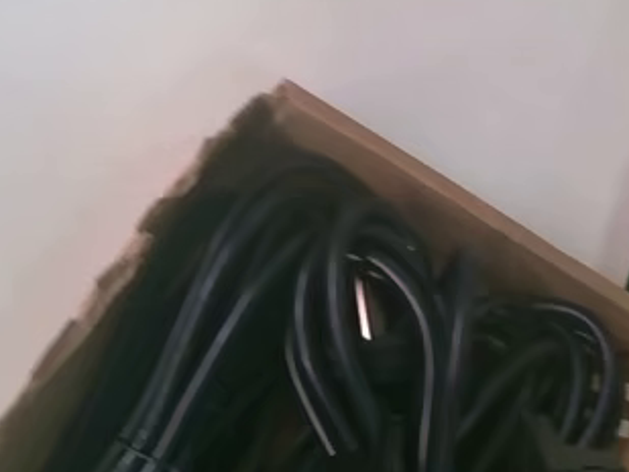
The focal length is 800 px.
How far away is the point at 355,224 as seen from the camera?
249mm

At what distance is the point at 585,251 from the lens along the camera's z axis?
13.40 inches

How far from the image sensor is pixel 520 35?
0.348 metres

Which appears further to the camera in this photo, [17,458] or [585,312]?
[585,312]

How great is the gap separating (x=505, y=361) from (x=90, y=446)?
0.131 metres

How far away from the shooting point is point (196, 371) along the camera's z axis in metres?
0.234

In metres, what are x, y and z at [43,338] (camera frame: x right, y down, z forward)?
(-0.084, 0.032, 0.268)

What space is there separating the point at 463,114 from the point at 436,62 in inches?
0.99

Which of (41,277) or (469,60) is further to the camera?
(469,60)

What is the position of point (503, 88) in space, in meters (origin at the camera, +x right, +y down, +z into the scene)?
(0.083, -0.065, 0.341)

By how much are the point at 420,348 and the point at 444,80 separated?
137mm

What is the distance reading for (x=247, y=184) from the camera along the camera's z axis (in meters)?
0.262

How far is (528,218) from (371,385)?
0.430 ft

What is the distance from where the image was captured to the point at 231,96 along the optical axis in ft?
0.984

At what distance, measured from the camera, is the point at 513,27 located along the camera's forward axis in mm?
348

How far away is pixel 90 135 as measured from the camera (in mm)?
282

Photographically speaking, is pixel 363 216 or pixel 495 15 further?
pixel 495 15
